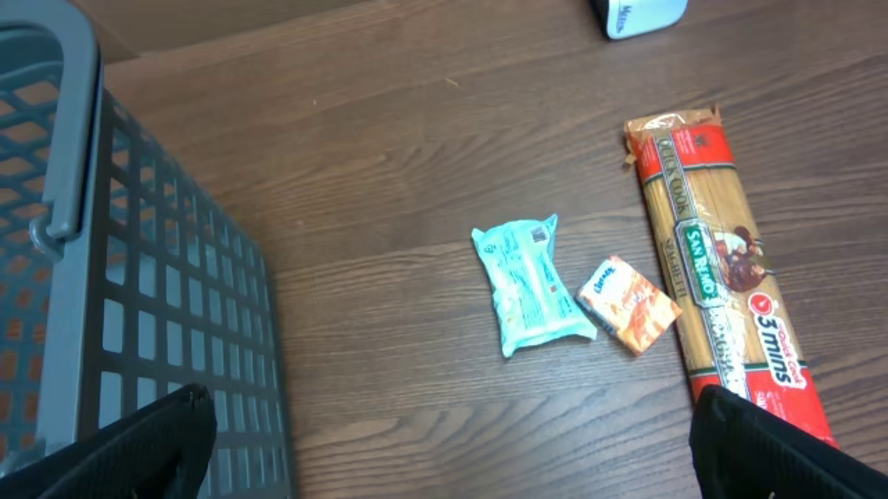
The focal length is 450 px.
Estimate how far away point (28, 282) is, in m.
0.425
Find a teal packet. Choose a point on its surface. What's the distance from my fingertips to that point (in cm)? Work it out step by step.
Where the fingertips would meet: at (441, 409), depth ≈ 9.5 cm
Teal packet: at (541, 316), depth ≈ 39.1 cm
Ahead = object depth − fingertip depth = 39.1 − 9.5 = 29.6 cm
Right of the fingertips ≈ 8.4 cm
Down from the fingertips ≈ 2.4 cm
Distance = √(ahead² + right² + down²) = √(29.6² + 8.4² + 2.4²) = 30.9 cm
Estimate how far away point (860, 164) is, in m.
0.425
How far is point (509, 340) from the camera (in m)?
0.392
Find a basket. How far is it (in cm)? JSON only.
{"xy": [136, 297], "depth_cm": 23.7}
